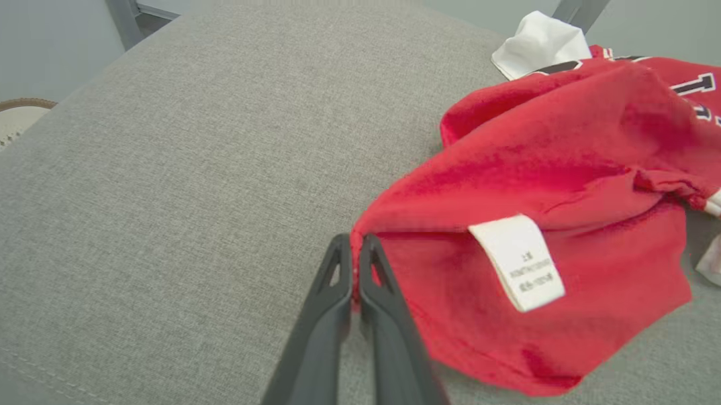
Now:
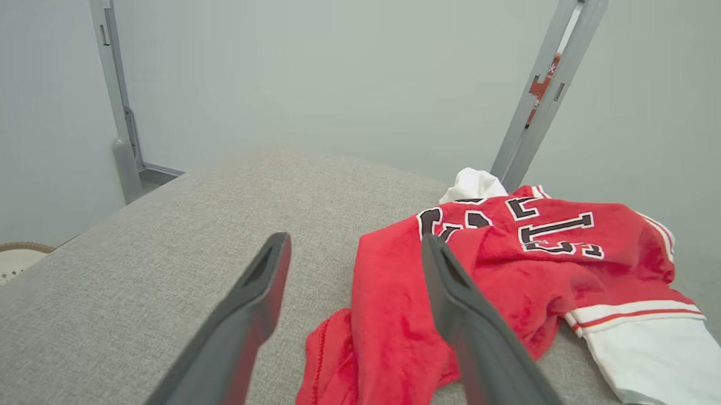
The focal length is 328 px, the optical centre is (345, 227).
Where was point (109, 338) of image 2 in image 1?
[134, 198]
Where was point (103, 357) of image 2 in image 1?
[130, 216]
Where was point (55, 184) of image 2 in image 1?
[43, 29]
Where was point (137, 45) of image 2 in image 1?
out of view
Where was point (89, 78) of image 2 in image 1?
out of view
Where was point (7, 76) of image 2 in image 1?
out of view
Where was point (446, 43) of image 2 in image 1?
out of view
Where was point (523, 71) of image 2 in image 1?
out of view
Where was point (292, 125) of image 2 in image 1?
out of view
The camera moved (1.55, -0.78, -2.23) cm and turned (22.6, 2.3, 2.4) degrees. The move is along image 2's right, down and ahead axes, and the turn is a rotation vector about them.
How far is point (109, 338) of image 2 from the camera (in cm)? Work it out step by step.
Same point in image 1: (134, 198)
Lens distortion: small
With the camera's turn undone = (134, 198) rotated by (-22.6, -2.3, -2.4) degrees = (105, 342)
Shift in x = 105 − 109 = -4 px, too small to triangulate
Estimated depth ≈ 20.5 cm
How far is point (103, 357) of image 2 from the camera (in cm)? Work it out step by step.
Same point in image 1: (130, 216)
Lens distortion: small
With the camera's turn undone = (130, 216) rotated by (-22.6, -2.3, -2.4) degrees = (96, 363)
Shift in x = 96 − 103 = -7 px, too small to triangulate
Estimated depth ≈ 19.5 cm
